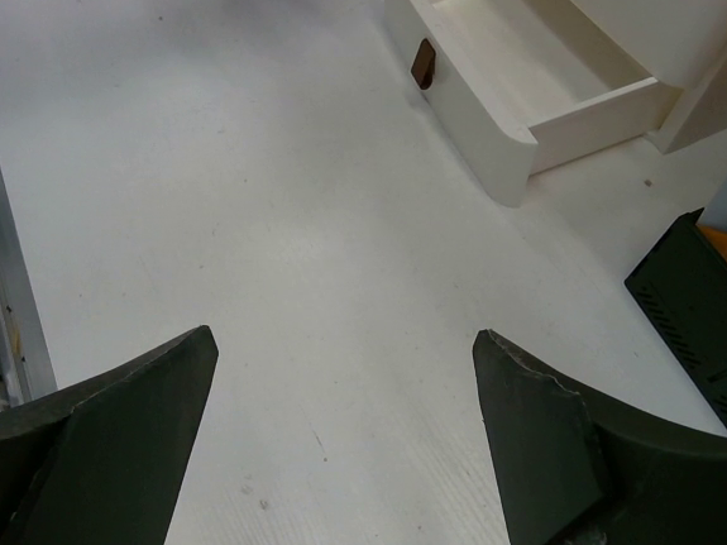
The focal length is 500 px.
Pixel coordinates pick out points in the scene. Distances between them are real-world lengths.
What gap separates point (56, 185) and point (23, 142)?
0.077 metres

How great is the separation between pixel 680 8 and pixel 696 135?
0.121 meters

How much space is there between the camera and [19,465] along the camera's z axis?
0.065m

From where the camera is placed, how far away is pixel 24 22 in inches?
22.94

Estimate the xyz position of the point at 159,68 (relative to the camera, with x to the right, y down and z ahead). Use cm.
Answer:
(-21.3, -21.3, 52.0)

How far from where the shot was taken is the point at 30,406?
87 millimetres

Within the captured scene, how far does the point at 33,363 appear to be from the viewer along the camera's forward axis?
14.92 inches

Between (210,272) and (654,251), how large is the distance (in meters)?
0.321

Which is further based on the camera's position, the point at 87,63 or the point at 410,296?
the point at 87,63

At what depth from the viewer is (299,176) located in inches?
17.13

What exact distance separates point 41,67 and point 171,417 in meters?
0.583

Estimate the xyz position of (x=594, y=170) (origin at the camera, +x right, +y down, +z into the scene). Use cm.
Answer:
(19.1, -8.5, 40.9)

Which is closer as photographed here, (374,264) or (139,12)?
(374,264)

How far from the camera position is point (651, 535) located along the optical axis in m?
0.060

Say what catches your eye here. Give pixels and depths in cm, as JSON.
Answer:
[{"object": "drawer", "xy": [516, 52], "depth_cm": 47.9}]

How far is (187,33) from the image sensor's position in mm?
543

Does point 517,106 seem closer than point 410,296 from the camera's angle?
No

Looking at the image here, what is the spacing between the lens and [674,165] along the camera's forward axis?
15.89 inches
